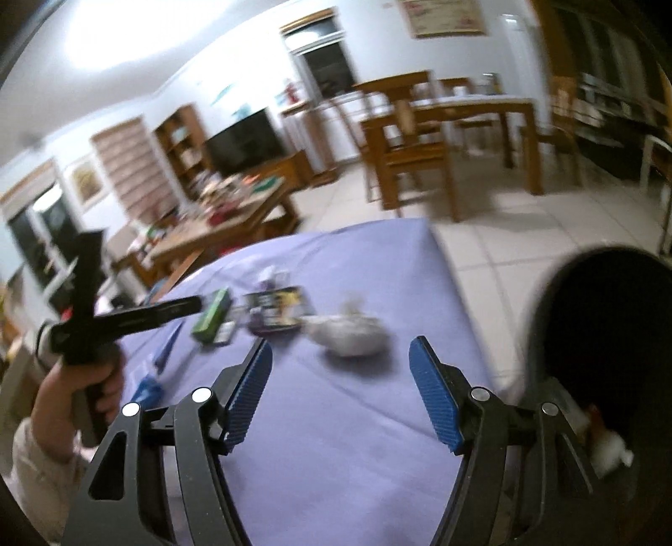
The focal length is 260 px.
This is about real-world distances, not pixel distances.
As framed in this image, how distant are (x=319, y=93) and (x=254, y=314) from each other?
3564 mm

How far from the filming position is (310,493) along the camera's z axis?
137mm

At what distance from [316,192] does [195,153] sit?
85.19 inches

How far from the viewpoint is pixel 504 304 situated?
993 mm

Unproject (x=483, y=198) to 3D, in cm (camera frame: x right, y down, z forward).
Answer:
(113.0, -64.7, 171.0)

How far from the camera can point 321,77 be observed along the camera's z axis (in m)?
2.623

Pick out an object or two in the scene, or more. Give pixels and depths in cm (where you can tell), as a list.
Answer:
- black bin (608,336)
- tissue (348,336): 20.2 cm

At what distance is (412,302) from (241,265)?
0.297m

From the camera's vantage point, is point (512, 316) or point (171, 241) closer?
point (512, 316)

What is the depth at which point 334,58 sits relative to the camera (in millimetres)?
2399

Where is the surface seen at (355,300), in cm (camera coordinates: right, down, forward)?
(1.8, 1.9, 27.1)

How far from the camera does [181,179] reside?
342.4 centimetres

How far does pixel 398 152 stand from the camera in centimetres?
150.4

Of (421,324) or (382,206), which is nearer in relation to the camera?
(421,324)

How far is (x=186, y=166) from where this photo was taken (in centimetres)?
325.8

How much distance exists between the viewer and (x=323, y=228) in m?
2.102

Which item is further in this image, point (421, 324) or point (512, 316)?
point (512, 316)

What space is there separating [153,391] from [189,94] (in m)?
4.429
